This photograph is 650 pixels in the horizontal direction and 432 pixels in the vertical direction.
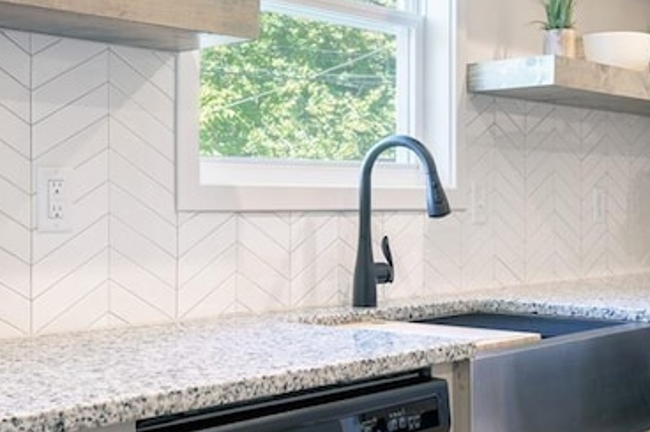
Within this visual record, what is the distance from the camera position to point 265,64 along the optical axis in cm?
249

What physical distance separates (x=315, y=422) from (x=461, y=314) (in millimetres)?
1145

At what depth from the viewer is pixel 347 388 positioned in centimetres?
164

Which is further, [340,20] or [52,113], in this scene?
[340,20]

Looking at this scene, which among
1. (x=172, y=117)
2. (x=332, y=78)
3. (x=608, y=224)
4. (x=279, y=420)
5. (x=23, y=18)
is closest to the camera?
(x=279, y=420)

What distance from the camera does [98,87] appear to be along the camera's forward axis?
2.01 metres

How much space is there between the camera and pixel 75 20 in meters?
1.74

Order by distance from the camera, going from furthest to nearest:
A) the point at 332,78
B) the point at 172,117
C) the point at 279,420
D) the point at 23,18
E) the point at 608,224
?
the point at 608,224, the point at 332,78, the point at 172,117, the point at 23,18, the point at 279,420

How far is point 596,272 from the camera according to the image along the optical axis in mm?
3359

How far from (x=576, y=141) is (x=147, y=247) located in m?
1.68

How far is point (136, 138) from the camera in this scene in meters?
2.08

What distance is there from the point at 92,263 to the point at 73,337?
18 centimetres

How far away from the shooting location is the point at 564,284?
10.0 feet

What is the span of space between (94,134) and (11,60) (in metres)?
0.21

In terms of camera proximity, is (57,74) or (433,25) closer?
(57,74)

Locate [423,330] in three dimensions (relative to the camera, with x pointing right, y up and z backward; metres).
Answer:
(0.20, -0.23, -2.10)

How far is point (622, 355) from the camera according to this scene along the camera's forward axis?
217 cm

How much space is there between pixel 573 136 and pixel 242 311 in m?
1.45

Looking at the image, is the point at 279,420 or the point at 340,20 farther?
the point at 340,20

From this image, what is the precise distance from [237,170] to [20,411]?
1.26 metres

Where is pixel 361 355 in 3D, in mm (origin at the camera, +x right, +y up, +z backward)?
(58, -223, -1656)

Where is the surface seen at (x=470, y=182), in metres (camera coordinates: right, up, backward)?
(0.41, 0.09, -2.87)

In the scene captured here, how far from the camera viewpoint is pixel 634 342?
87.0 inches
